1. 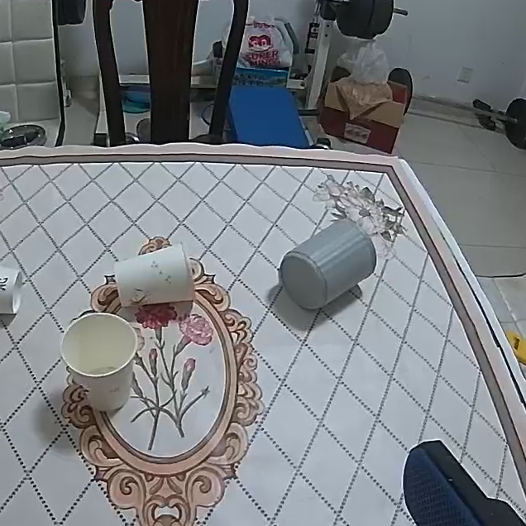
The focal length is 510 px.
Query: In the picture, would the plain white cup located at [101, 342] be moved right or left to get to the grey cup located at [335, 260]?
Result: right
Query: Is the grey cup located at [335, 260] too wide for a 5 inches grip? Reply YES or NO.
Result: NO
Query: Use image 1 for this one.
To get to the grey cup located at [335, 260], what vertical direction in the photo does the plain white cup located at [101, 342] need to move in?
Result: up
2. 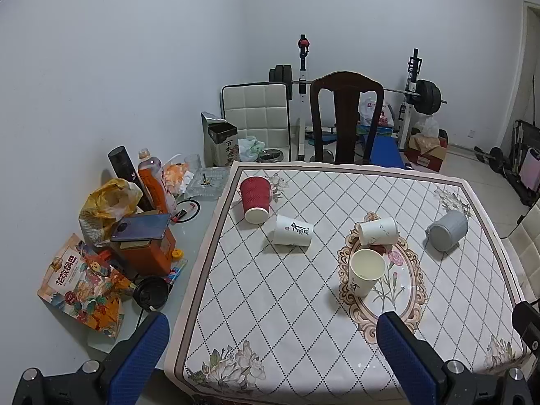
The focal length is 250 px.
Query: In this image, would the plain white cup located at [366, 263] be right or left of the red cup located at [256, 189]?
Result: right
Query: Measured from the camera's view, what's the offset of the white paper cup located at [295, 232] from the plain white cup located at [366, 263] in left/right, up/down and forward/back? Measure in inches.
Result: left: 5.3 inches, up: 2.6 inches and forward: 3.9 inches
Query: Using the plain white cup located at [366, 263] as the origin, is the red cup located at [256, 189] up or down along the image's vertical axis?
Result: up
